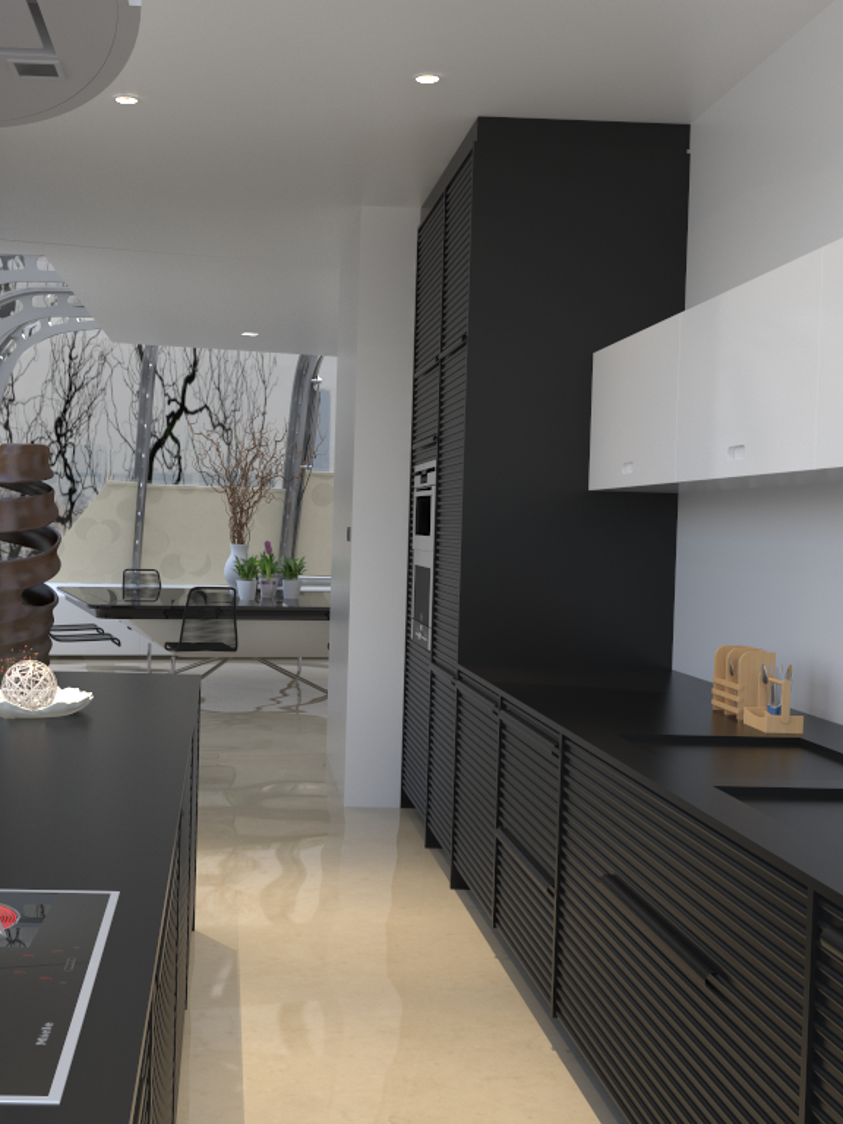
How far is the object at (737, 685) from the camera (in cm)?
368.1
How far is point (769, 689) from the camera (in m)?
3.38
